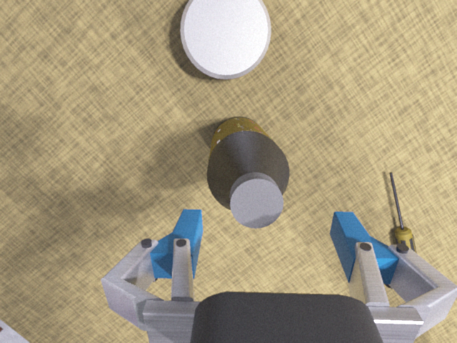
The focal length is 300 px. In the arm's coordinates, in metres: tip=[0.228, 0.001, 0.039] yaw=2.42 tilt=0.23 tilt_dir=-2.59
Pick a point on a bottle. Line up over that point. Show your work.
Bottle: at (242, 159)
Going straight down, the gripper lands at: (262, 210)
Error right in the picture ≈ -0.009 m
Error up in the picture ≈ 0.023 m
Picture right, in the arm's axes = (cos(yaw), sin(yaw)) = (cos(2.42), sin(2.42)) = (-0.751, 0.661)
Picture up, in the arm's axes = (-sin(yaw), cos(yaw)) = (-0.661, -0.751)
Move = error right · picture right + error up · picture up = -0.009 · (-0.751, 0.661) + 0.023 · (-0.661, -0.751) = (-0.008, -0.023) m
New position = tip + move = (0.228, 0.001) + (-0.008, -0.023) = (0.220, -0.022) m
Distance to move = √((-0.008)² + (-0.023)²) = 0.024 m
Lined up already (within 0.02 m)? 0.024 ≥ 0.02, so no
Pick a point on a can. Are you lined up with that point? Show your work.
Can: at (226, 36)
Going straight down, the gripper lands at: (262, 210)
Error right in the picture ≈ -0.018 m
Error up in the picture ≈ 0.112 m
Picture right, in the arm's axes = (cos(yaw), sin(yaw)) = (cos(2.42), sin(2.42)) = (-0.751, 0.661)
Picture up, in the arm's axes = (-sin(yaw), cos(yaw)) = (-0.661, -0.751)
Move = error right · picture right + error up · picture up = -0.018 · (-0.751, 0.661) + 0.112 · (-0.661, -0.751) = (-0.061, -0.096) m
New position = tip + move = (0.228, 0.001) + (-0.061, -0.096) = (0.167, -0.095) m
Distance to move = √((-0.061)² + (-0.096)²) = 0.114 m
Lined up (within 0.02 m)? 0.114 ≥ 0.02, so no
